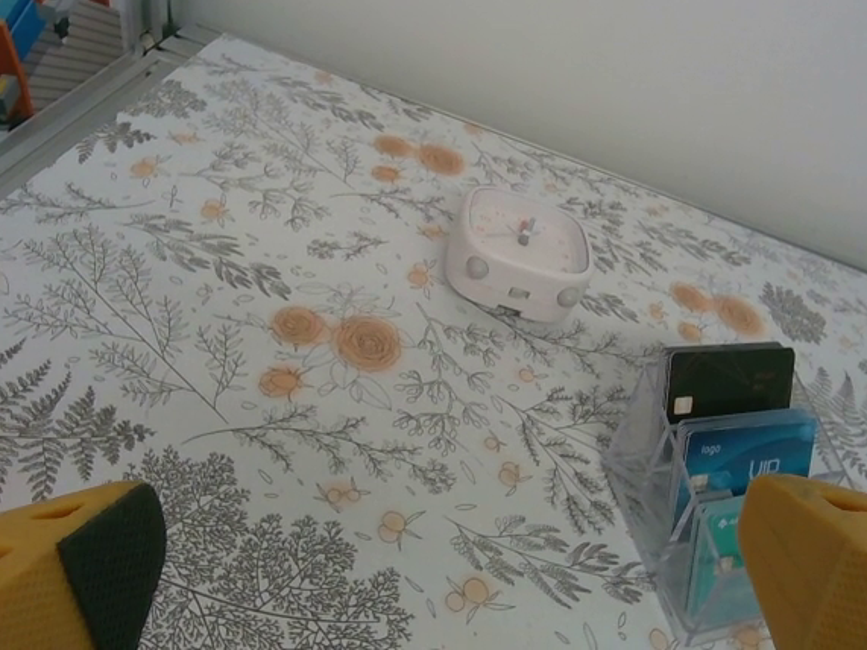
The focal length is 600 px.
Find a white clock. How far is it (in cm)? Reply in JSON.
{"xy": [520, 254], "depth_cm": 37.8}
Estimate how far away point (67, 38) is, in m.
0.478
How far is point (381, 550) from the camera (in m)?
0.272
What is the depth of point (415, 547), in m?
0.277
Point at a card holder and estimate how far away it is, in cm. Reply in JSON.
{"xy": [644, 459], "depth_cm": 30.4}
